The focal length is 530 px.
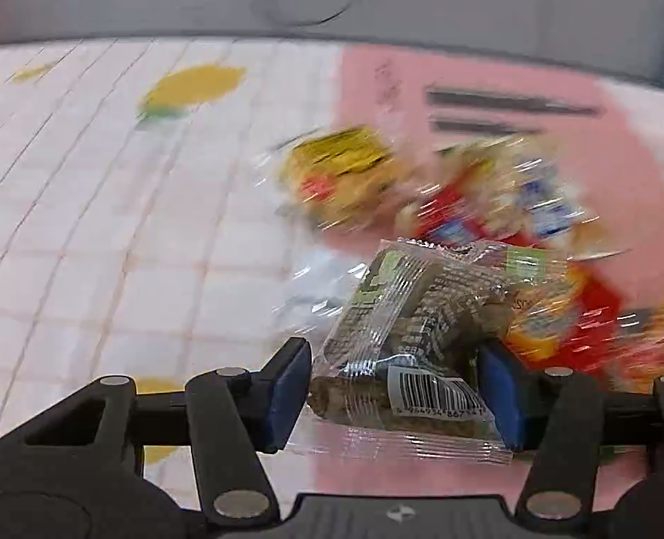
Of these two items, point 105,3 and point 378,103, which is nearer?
point 378,103

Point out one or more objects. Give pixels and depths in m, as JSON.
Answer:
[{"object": "pink mat", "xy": [513, 85], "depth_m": 0.483}, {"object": "lemon-print cloth", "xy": [42, 190], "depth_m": 0.354}]

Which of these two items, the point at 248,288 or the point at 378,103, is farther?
the point at 378,103

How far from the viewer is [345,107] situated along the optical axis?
0.436 metres

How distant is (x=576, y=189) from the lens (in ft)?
1.035

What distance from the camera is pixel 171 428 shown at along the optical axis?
9.6 cm

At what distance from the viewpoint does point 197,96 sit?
0.445 m

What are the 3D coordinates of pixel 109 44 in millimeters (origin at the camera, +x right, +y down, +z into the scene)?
(-260, -245, 526)

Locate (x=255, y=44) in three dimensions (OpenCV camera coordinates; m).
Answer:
(-0.086, -0.234, 0.522)

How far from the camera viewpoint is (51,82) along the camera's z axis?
0.465 meters

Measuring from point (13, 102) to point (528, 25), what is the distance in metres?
1.407

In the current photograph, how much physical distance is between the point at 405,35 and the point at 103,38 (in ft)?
3.148

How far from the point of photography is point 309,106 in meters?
0.436

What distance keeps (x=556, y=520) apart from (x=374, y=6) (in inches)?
60.52

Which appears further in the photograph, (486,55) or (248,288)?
(486,55)

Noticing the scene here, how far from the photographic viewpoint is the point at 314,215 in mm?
326

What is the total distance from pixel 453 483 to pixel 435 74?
1.291 feet

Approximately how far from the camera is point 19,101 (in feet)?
1.447
